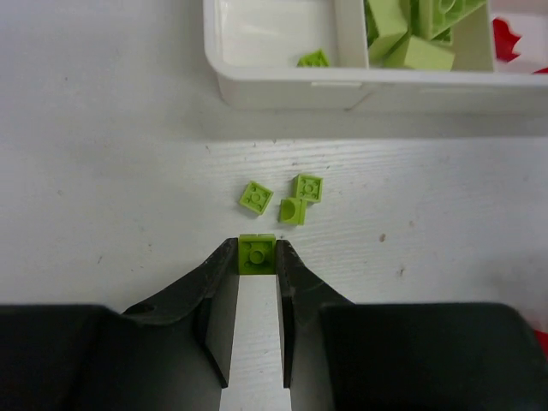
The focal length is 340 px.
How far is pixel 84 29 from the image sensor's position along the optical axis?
202 millimetres

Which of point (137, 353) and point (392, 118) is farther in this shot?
point (392, 118)

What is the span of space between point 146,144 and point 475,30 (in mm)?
223

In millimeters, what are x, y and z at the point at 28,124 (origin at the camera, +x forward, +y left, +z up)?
(193, 144, 50)

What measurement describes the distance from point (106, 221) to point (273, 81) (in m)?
0.126

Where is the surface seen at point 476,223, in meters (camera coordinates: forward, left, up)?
(0.244, -0.147, -0.010)

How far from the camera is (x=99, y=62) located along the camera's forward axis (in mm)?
202

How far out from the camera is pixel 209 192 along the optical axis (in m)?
0.209

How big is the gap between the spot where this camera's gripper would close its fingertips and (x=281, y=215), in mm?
64

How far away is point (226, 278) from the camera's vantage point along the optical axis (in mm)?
101

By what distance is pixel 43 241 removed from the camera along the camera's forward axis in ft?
0.623

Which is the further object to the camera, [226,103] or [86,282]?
[226,103]

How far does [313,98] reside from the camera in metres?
0.196

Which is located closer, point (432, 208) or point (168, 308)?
point (168, 308)

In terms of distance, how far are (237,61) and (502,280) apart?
24.4 centimetres

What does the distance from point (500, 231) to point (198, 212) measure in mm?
220

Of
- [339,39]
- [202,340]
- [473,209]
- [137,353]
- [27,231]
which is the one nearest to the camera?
[137,353]

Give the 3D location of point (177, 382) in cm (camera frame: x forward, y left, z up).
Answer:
(5.9, 1.8, -3.1)

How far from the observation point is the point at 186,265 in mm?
204

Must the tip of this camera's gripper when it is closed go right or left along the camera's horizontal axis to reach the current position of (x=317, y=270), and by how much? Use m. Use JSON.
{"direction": "right", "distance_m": 0.033}

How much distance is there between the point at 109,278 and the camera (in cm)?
19.5

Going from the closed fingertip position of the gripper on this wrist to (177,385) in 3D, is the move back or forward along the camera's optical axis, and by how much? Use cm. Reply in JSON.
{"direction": "back", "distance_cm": 9.0}

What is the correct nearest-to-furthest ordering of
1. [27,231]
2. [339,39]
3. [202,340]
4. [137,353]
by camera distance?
[137,353] < [202,340] < [27,231] < [339,39]

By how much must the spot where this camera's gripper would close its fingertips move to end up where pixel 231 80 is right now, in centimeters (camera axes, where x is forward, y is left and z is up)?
(0.7, 1.5, 7.7)

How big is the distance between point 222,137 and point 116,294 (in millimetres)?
114

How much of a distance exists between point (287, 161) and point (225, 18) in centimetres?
10.0

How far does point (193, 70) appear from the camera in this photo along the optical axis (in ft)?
0.697
